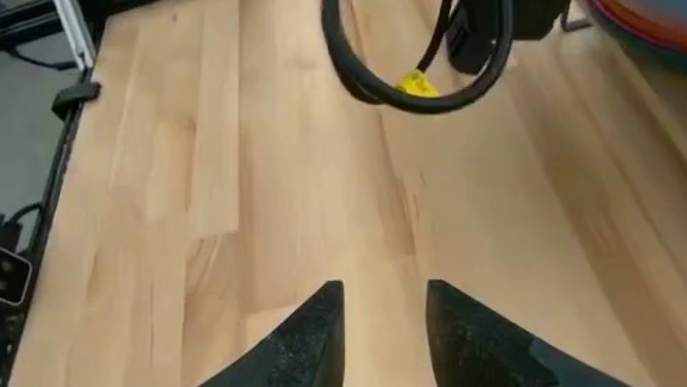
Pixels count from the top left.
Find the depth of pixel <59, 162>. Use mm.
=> 482 mm.
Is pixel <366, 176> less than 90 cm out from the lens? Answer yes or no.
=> Yes.
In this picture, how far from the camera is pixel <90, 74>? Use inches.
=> 22.3 in.
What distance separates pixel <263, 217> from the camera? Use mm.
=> 381 mm.
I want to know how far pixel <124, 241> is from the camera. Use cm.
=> 40.1 cm.
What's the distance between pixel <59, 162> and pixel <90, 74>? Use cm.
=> 14.2 cm.
